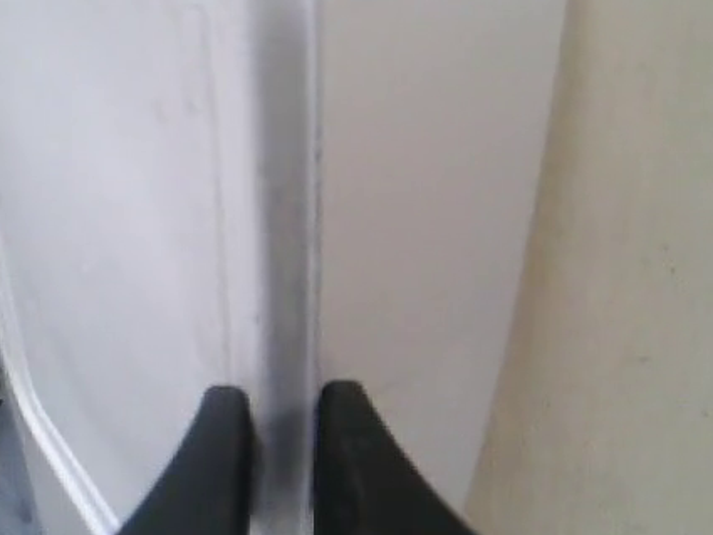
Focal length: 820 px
The distance between the lens and point (492, 233) is 15.8 cm.
The distance between the lens and point (541, 235) is 15.1 cm.
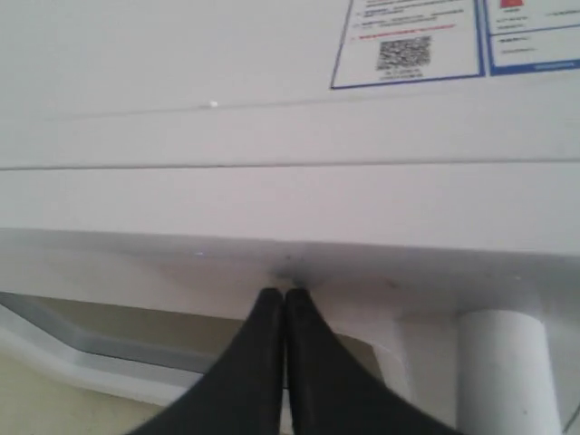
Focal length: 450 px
The distance between the lens and point (541, 135) is 11.3 cm.
The distance between the lens and point (81, 154) is 16.0 cm.
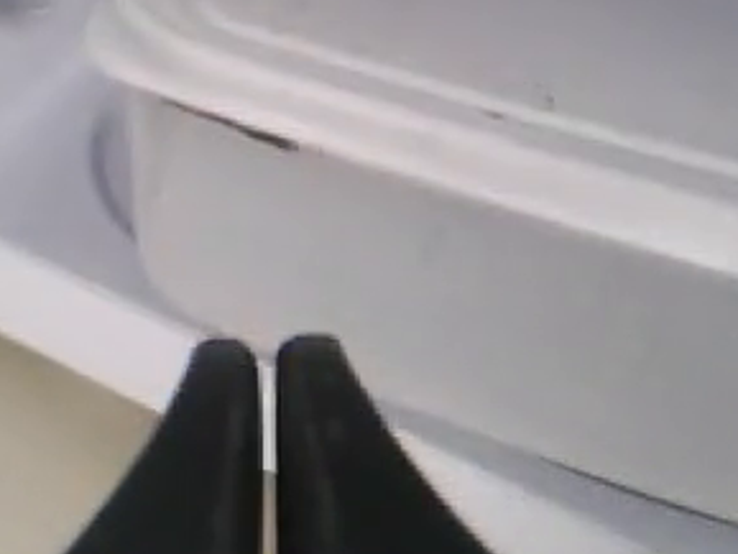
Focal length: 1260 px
The distance between the lens and point (333, 463) is 9.4 cm.
The distance between the lens and point (16, 131) is 28.4 cm.
